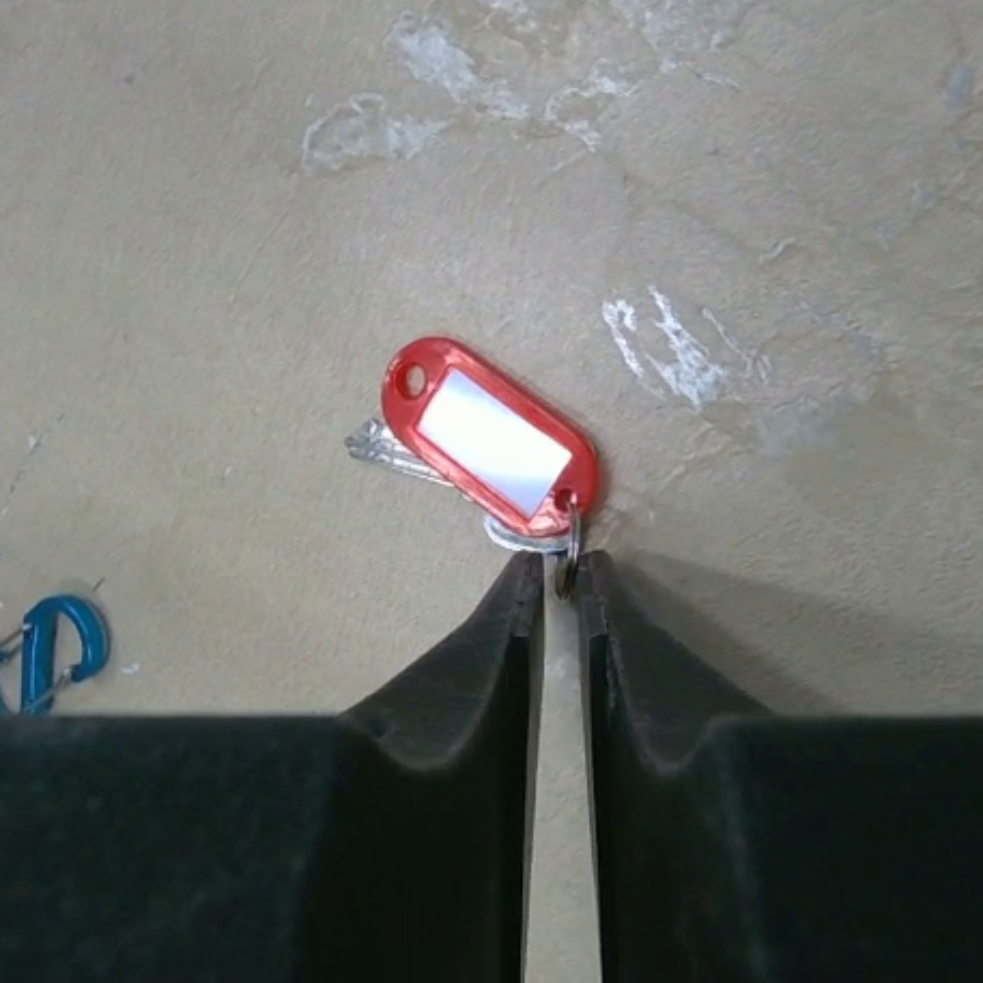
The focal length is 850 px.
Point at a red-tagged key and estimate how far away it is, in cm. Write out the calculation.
Position in the image: (469, 422)
Edges: (453, 482), (525, 391)
Apparent size = √((525 - 453)² + (482 - 391)²) = 116 px
Physical size ≈ 2.3 cm
Distance = focal length × physical size / apparent size = 850 × 2.3 / 116 = 16.9 cm
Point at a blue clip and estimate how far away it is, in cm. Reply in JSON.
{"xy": [33, 639], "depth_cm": 20.7}
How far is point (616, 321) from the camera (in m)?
0.148
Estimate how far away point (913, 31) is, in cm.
12.6
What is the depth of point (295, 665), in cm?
18.3
